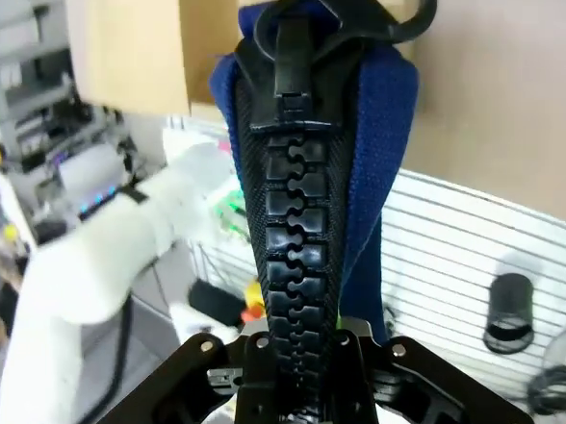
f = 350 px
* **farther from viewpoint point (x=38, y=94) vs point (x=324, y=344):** Point (x=38, y=94).
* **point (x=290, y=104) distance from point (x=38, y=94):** 221.3 centimetres.
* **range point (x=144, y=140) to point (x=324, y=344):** 230.6 centimetres.
